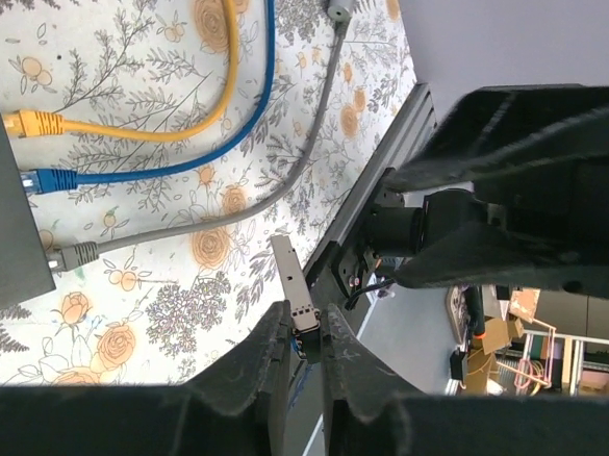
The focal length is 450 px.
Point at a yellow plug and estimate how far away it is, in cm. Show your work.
Pixel: (27, 124)
Edge pixels: (3, 123), (62, 123)
Size in pixels = 62 - 3 = 59 px
Physical size: about 2.8 cm
Distance from the camera = focal length * physical size / size in pixels = 450 * 2.8 / 59 = 21.4 cm
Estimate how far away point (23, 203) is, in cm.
21.7
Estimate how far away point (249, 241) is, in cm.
39.4
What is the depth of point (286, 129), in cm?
43.2
